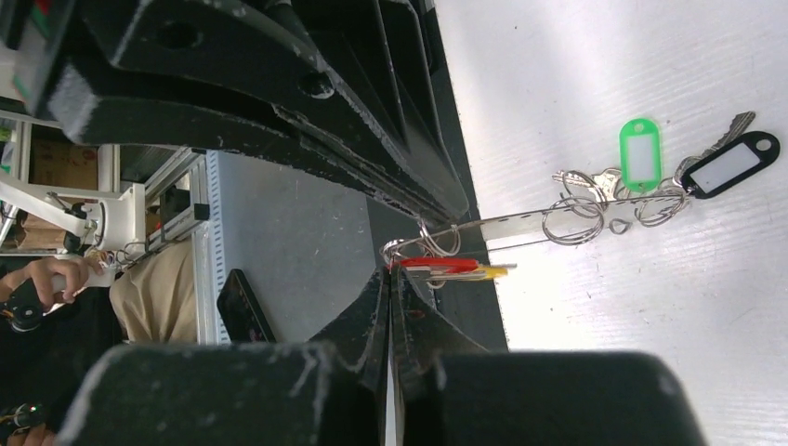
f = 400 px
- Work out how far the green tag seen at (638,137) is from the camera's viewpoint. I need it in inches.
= 10.3
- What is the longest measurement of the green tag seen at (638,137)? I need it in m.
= 0.048
